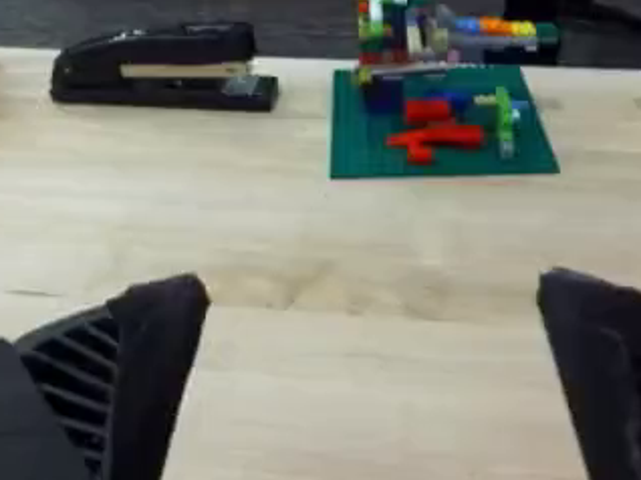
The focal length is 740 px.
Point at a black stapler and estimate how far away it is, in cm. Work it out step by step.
Position in the image: (178, 65)
Opposite edges: (55, 66), (248, 66)
Span in pixels = 248 - 55 = 193 px
Actual span ≈ 15.9 cm
Distance from the camera = focal length × actual span / span in pixels = 740 × 15.9 / 193 = 61.0 cm
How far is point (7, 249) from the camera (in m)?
0.46
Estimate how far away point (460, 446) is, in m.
0.34
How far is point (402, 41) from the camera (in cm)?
49.7
